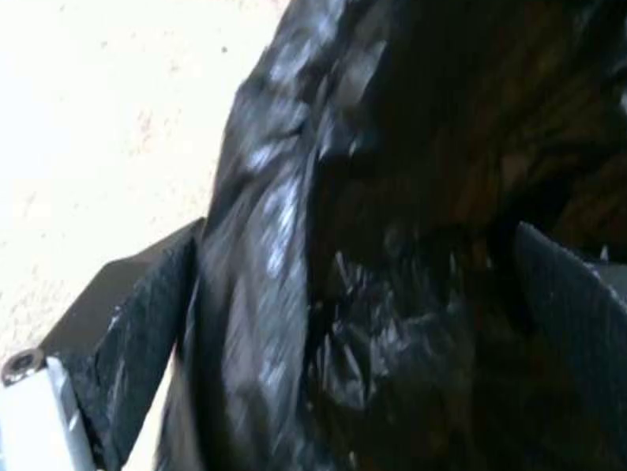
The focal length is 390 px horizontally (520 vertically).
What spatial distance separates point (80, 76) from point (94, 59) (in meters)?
0.016

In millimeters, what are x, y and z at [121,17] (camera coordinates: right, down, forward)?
(-177, -151, 365)

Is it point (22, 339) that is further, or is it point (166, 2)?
point (166, 2)

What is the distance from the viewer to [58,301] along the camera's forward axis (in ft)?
1.096

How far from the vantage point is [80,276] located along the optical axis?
1.108ft

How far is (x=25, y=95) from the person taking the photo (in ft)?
1.128

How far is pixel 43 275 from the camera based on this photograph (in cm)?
33.4

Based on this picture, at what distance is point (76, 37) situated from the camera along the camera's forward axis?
14.00 inches

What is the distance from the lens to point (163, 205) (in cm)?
35.6

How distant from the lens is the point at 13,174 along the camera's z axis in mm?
337

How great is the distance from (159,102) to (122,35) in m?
0.057

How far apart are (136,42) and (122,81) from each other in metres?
0.031

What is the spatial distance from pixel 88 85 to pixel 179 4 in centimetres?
10.1

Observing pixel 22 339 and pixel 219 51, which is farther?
pixel 219 51

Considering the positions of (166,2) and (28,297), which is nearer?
(28,297)

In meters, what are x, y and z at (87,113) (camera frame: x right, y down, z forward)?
(-0.200, -0.081, 0.352)

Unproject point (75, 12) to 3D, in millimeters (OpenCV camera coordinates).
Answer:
(-214, -151, 358)

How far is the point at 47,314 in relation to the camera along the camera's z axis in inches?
13.04

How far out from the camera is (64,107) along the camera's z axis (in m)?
0.349

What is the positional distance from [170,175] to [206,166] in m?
0.033

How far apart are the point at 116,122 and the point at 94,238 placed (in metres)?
0.080
